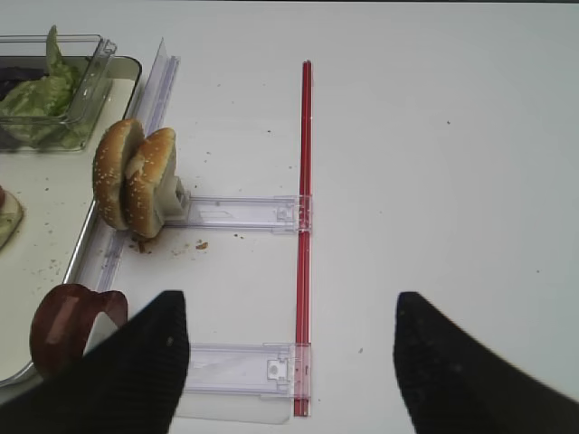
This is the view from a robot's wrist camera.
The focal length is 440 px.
<question>If the torn bun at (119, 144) were shoved sideways into the red strip, which side of the torn bun would take the hit, left or right, as the camera sees it?</question>
<answer>right</answer>
<question>If something is placed just left of the red strip in the picture, is it on the side of the red strip that faces the torn bun?</question>
<answer>yes</answer>
<question>For a loop over y counting up from 0 in top-left-origin pixel coordinates, which is reached first, the torn bun or the red strip?</question>
<answer>the torn bun</answer>
